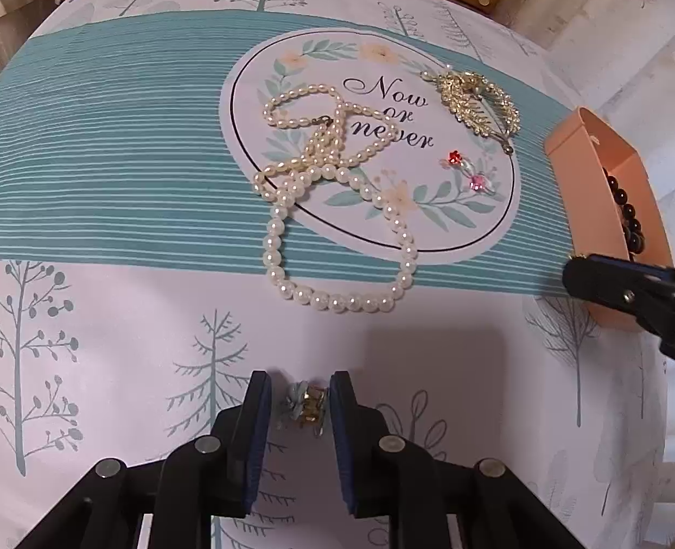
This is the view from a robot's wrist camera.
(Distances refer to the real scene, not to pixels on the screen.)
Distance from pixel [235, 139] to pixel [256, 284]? About 8cm.
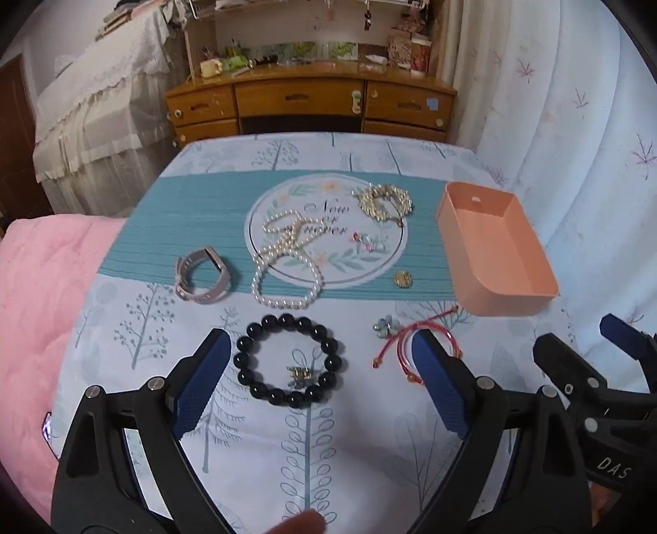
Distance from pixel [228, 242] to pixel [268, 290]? About 9cm.
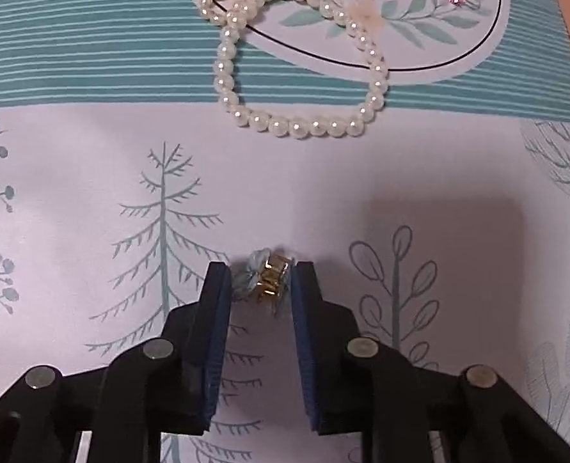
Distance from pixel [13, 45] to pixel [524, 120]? About 25cm.
